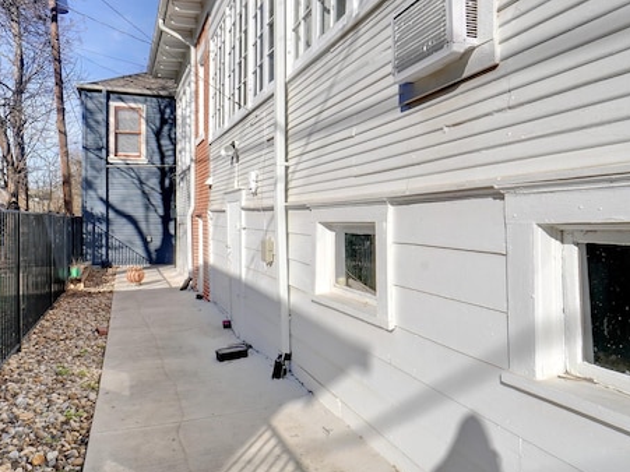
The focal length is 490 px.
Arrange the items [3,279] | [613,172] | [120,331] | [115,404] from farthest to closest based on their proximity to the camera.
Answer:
[120,331] > [3,279] > [115,404] > [613,172]

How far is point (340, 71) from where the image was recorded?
13.1ft

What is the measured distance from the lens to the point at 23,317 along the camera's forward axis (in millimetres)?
6403

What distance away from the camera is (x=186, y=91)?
530 inches

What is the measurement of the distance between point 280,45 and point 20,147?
11465mm

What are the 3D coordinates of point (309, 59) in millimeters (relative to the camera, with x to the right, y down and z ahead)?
(-53, -1650, 4535)

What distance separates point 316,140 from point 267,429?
8.21ft

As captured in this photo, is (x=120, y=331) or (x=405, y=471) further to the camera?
(x=120, y=331)

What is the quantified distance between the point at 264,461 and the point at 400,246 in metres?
1.70

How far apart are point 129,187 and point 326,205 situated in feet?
48.4

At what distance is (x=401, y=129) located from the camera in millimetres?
3142

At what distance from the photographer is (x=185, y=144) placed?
1388cm

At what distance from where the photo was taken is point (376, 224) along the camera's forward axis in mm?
3411

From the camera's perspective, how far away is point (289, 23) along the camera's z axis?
5134mm

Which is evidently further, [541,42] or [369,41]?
[369,41]

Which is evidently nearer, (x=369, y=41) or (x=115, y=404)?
(x=369, y=41)

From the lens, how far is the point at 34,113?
14.3m

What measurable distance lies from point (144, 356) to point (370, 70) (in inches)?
172

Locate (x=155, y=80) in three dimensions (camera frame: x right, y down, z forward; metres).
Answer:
(-5.78, -5.66, 17.63)

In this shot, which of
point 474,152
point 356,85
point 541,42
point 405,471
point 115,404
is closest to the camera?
point 541,42

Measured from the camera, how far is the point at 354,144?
12.5 feet

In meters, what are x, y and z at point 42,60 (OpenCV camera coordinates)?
(-7.96, -5.12, 14.14)

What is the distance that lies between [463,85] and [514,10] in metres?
0.43
